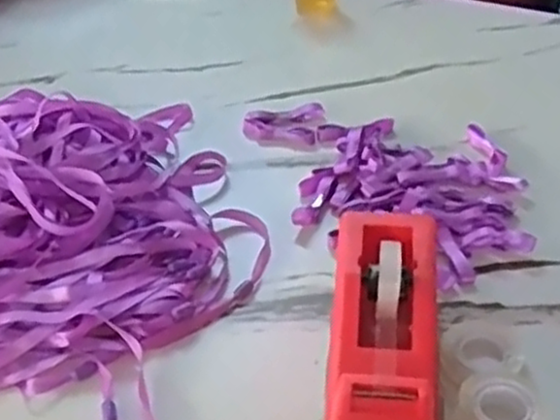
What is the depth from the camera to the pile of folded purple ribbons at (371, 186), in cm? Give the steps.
Opposite edges: (261, 144), (522, 179)
Actual size across the line of sight ≈ 20.8 cm
Apparent size = √((522 − 261)² + (179 − 144)²) = 263 px
Focal length ≈ 740 px
Depth = focal length × actual size ÷ apparent size = 740 × 20.8 ÷ 263 = 58.5 cm
